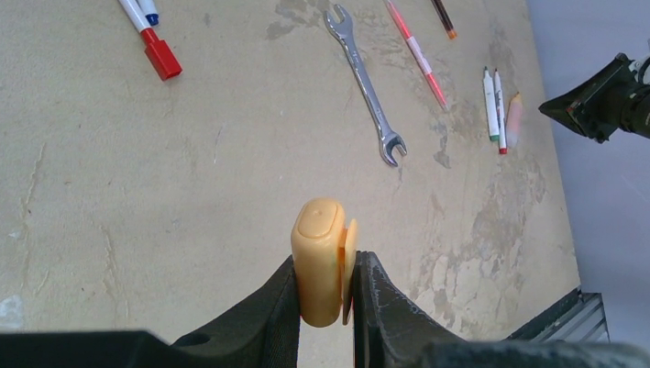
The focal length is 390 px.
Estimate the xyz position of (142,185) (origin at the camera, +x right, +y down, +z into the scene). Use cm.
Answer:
(-12.0, 0.1, 27.0)

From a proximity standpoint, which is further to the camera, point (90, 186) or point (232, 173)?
point (232, 173)

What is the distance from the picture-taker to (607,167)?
672 mm

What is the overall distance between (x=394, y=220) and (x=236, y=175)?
177 mm

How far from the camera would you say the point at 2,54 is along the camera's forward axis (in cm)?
23.8

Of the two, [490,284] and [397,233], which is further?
[490,284]

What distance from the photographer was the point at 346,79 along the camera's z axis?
398 mm

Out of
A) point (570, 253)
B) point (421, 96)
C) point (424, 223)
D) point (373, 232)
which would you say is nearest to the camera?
point (373, 232)

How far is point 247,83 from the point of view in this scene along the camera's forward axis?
12.96 inches

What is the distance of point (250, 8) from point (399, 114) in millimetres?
189

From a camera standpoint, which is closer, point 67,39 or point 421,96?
point 67,39

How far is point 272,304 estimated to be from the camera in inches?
3.68

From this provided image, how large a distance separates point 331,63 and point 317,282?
31.1 centimetres

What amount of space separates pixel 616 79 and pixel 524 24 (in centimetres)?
26.6

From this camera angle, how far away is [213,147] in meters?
0.303

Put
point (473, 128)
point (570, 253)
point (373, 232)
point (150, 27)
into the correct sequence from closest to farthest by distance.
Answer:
point (150, 27)
point (373, 232)
point (473, 128)
point (570, 253)

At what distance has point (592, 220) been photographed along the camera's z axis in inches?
27.44

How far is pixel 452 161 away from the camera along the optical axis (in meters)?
0.488

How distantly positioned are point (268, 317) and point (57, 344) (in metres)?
0.054

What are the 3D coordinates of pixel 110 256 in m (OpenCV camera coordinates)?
(-0.133, 0.045, 0.253)

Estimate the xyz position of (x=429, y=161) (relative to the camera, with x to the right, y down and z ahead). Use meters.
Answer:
(0.124, -0.026, 0.458)

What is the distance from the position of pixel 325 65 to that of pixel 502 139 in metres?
0.317

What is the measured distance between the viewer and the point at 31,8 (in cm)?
25.0
